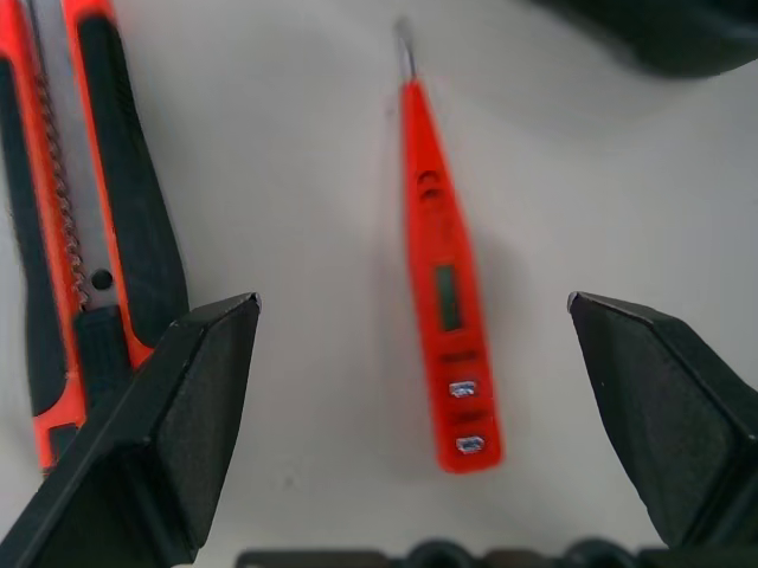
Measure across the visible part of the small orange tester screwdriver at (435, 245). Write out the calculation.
Actual size: about 1.6 cm
Edges: (408, 250), (468, 240)
Size in the image = sqrt((468 - 408)^2 + (250 - 240)^2) = 61 px
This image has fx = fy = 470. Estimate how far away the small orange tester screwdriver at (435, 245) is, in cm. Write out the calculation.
Distance = focal length * actual size / size in the image = 470 * 1.6 / 61 = 12.3 cm
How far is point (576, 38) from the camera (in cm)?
13.2
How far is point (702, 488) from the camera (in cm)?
6.4
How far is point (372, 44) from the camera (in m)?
0.131
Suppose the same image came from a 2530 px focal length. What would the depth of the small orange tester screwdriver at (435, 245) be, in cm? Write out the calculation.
Distance = focal length * actual size / size in the image = 2530 * 1.6 / 61 = 66.4 cm
